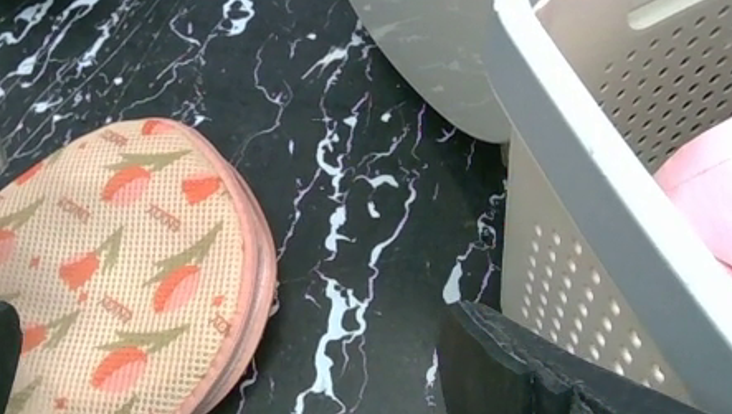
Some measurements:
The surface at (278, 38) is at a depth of forty-nine centimetres.
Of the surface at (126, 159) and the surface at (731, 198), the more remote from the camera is the surface at (126, 159).
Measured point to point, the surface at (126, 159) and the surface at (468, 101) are eighteen centimetres apart.
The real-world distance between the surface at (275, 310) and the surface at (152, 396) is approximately eight centimetres.
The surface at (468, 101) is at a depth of thirty-seven centimetres.
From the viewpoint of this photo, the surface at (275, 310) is thirty-seven centimetres away.
